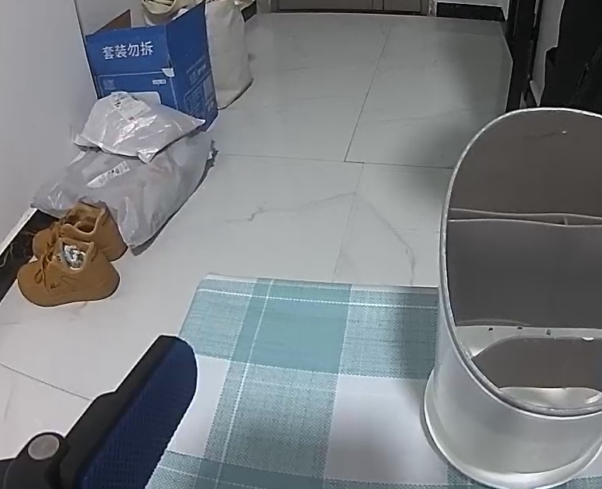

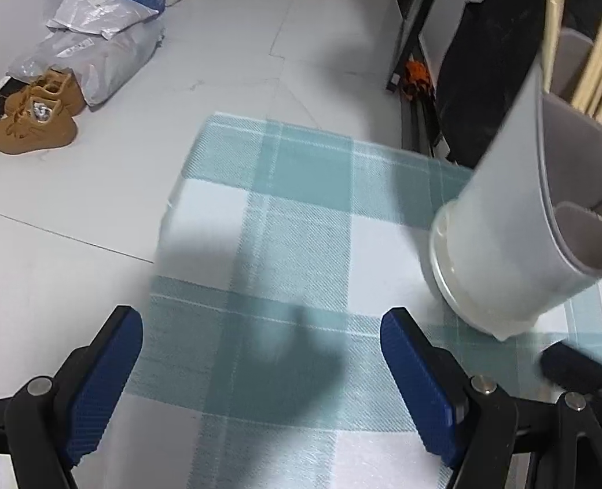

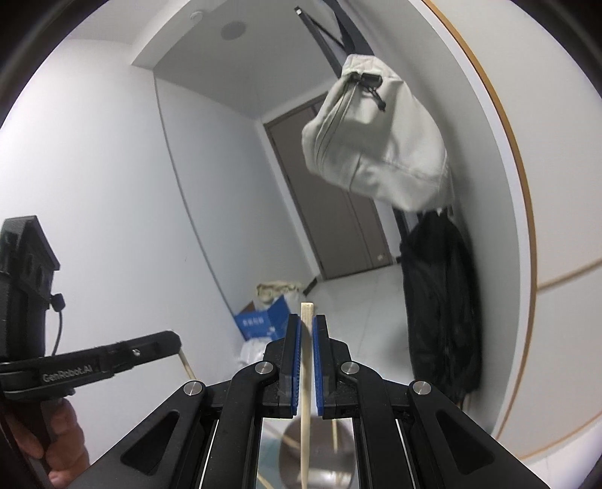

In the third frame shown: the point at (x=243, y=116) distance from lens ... 219.1 centimetres.
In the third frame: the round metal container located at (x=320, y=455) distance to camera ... 21.5 centimetres.
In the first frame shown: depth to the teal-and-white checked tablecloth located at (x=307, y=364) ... 31.5 centimetres.
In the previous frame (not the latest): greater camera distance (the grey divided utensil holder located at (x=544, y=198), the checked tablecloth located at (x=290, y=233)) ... The checked tablecloth.
